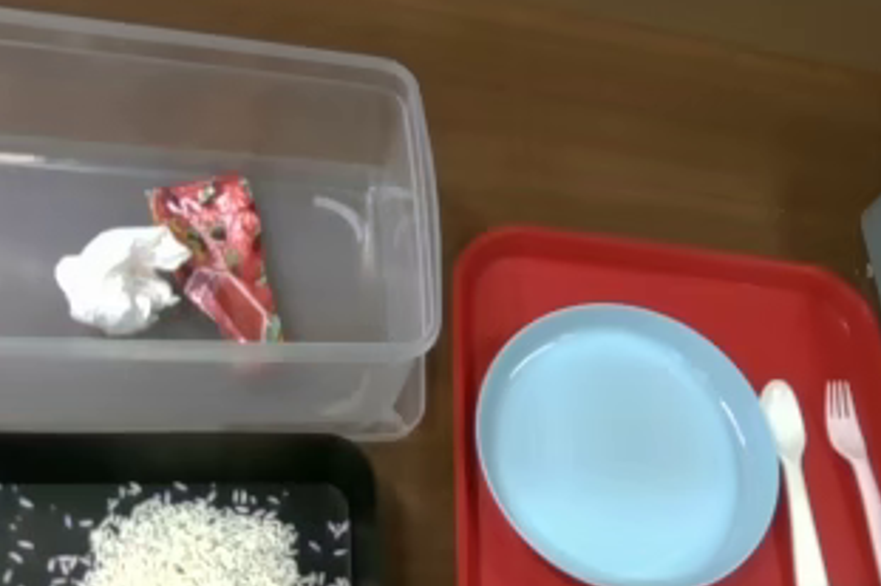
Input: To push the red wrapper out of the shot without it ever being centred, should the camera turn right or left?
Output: right
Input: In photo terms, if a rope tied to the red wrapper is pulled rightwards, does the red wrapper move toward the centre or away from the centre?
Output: toward the centre
